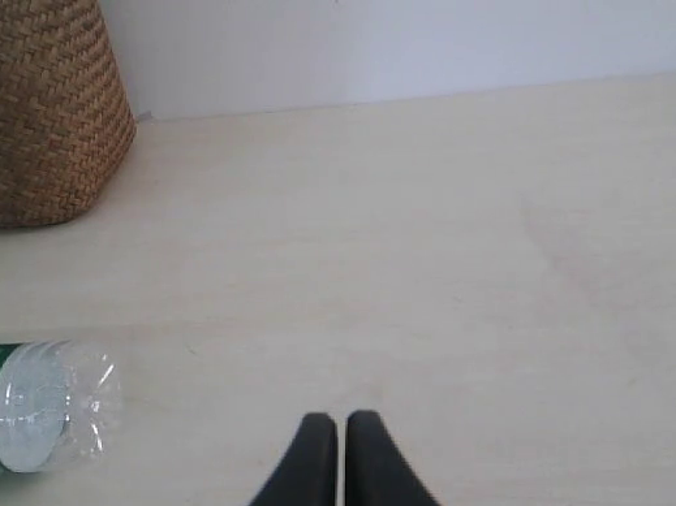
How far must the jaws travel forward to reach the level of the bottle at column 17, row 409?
138 millimeters from the fingertips.
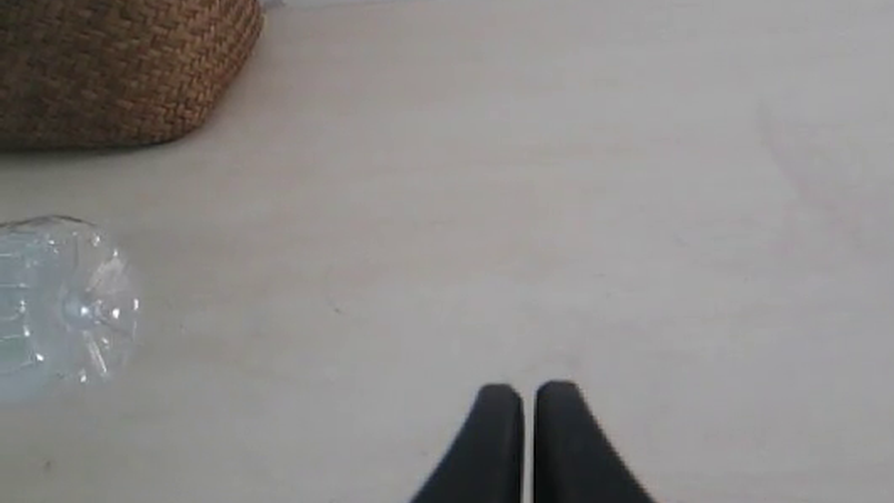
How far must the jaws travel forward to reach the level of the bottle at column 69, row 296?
252 millimeters from the fingertips.
